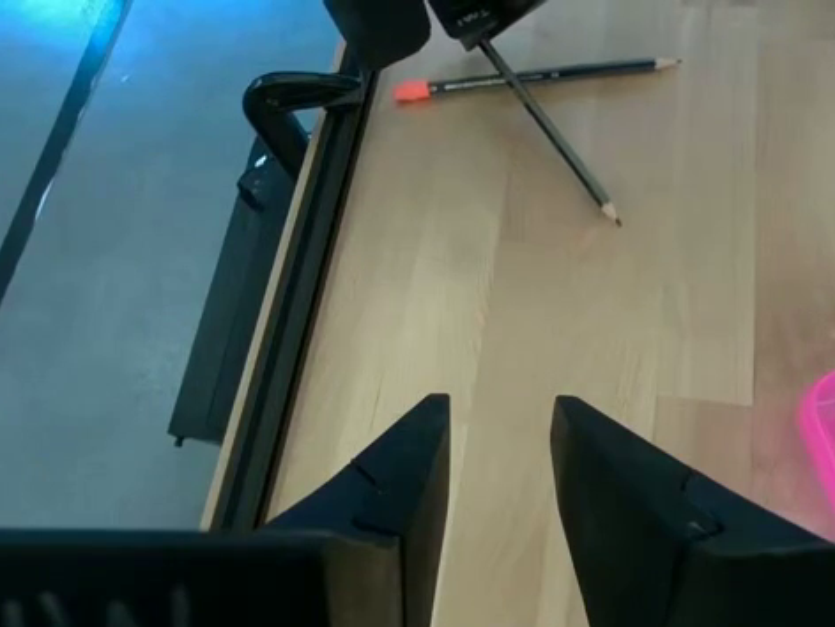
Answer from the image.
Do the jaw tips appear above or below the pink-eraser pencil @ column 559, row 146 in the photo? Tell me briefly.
In the photo, the jaw tips are below the pink-eraser pencil @ column 559, row 146.
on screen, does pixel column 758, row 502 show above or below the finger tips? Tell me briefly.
In the image, pixel column 758, row 502 is below the finger tips.
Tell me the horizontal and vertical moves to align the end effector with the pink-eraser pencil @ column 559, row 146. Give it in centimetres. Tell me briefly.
5.4 cm right and 3.9 cm up.
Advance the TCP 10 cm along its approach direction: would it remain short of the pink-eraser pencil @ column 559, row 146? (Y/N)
Y
